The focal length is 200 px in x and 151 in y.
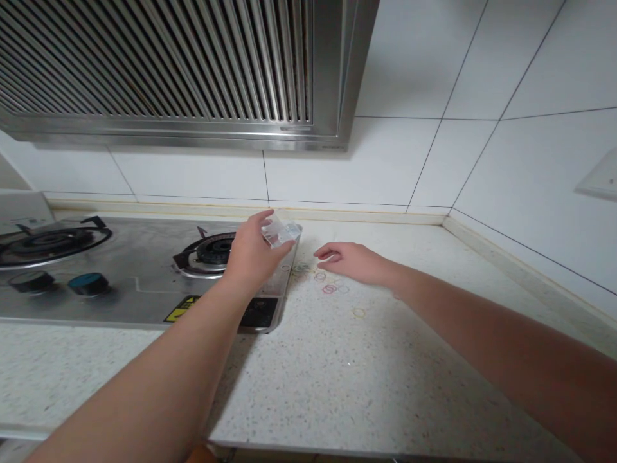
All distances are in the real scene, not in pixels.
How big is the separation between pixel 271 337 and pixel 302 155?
1.779ft

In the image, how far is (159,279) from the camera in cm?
39.0

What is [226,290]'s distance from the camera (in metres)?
0.248

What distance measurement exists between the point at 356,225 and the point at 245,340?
0.489 metres

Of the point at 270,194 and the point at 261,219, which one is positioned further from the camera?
the point at 270,194

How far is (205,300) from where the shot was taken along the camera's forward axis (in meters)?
0.242

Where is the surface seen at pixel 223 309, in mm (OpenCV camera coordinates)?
(-95, 115, 230)

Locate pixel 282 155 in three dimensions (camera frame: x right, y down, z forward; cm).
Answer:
(-7.1, -28.1, 55.8)

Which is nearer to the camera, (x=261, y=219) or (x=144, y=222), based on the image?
(x=261, y=219)

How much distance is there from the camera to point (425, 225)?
0.654 metres

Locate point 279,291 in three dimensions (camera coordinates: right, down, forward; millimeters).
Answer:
(-51, 139, 359)

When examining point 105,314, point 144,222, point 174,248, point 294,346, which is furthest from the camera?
point 144,222

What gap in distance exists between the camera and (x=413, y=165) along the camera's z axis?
54.9 centimetres

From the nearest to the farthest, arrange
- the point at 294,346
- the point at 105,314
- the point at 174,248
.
the point at 294,346 → the point at 105,314 → the point at 174,248

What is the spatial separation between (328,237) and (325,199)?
18.6 centimetres

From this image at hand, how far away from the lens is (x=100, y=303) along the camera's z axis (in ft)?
1.102

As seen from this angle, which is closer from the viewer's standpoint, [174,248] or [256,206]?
[174,248]

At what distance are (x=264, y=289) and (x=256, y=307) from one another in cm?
4.7

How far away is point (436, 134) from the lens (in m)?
0.494

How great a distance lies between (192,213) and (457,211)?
86.7cm

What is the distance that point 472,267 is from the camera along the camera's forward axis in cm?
44.0

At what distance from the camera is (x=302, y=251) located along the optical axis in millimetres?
490

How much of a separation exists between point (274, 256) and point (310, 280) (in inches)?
5.43
